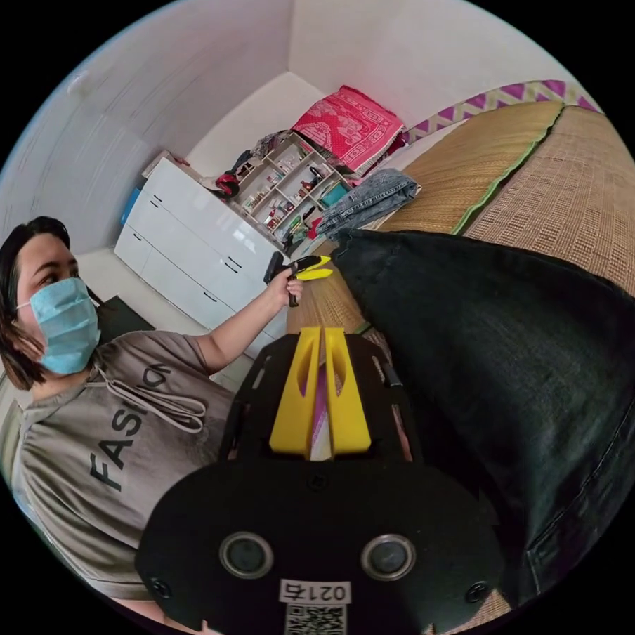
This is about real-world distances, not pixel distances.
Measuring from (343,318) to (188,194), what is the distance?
144.42 inches

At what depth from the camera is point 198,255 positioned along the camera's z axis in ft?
10.162

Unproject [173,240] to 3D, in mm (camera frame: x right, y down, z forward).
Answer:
(-2560, -1397, 2882)

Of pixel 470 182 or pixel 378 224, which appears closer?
pixel 470 182

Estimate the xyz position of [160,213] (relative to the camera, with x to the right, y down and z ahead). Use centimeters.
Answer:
(-277.9, -187.9, 261.1)

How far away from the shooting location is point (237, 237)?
10.113ft

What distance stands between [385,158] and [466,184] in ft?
10.684

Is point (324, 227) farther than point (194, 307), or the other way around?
point (194, 307)

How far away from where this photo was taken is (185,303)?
3.469 m

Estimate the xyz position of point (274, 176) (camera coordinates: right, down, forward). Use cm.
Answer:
(-87.8, -283.0, 340.2)

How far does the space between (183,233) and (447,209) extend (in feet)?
12.450

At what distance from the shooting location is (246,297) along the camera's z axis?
139.08 inches

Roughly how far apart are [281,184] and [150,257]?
2876mm

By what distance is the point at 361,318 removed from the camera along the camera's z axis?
54.4cm

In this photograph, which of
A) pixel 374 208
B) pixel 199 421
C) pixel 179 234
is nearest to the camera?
pixel 199 421

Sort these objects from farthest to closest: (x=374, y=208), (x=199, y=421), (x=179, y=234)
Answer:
(x=179, y=234) > (x=374, y=208) > (x=199, y=421)

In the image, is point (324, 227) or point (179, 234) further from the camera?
point (179, 234)

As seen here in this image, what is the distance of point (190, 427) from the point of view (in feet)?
1.245

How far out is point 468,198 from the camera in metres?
0.484

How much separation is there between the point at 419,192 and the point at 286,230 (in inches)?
134.00

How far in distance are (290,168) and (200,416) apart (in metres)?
4.293

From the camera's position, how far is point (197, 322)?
12.494 feet

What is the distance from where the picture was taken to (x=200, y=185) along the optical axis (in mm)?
2572
